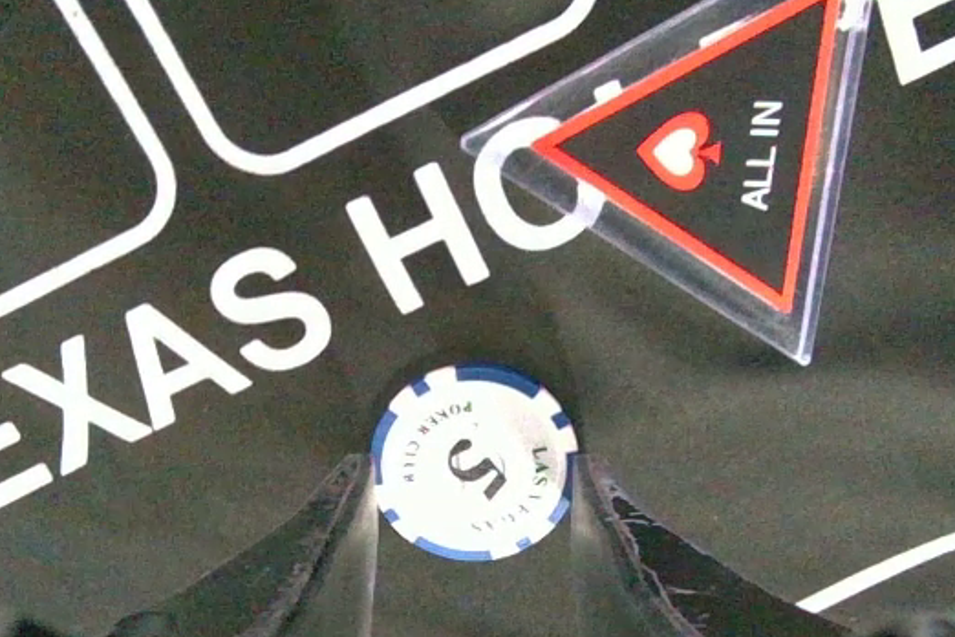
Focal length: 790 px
(1) What direction, left or right, puts the gripper in line with the red-black triangle marker at pixel x=699, y=147?
Solution: I'm going with right.
(2) Compute the distance along the gripper's forward axis from the finger tips to the red-black triangle marker at pixel x=699, y=147.
Solution: About 0.027 m along the axis.
(3) Current distance from fingertips to the blue-white chip at pixel x=472, y=449?
Solution: approx 0.004 m
